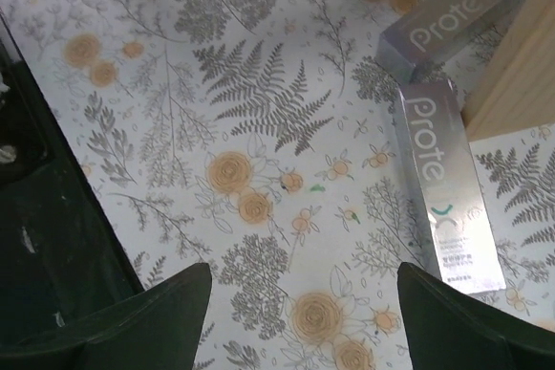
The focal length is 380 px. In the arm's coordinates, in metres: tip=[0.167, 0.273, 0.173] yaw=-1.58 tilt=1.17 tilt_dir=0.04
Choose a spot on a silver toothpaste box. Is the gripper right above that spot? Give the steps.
Silver toothpaste box: at (436, 153)
Spot straight below the gripper: (324, 305)
Offset right in the image ≈ 0.087 m
Offset up in the image ≈ 0.110 m
Image right, in the arm's axes = (cos(yaw), sin(yaw)) = (cos(-1.58), sin(-1.58)) = (-0.009, -1.000)
Image up, in the arm's axes = (-sin(yaw), cos(yaw)) = (1.000, -0.009)
Move = offset right * image right + offset up * image up = 0.087 * (-0.009, -1.000) + 0.110 * (1.000, -0.009) = (0.109, -0.088) m
Goal = tip + move = (0.167, 0.273) + (0.109, -0.088) = (0.276, 0.185) m
Distance to move = sqrt(0.109^2 + (-0.088)^2) = 0.140 m
Lined up (within 0.02 m)? 0.140 >= 0.02, so no
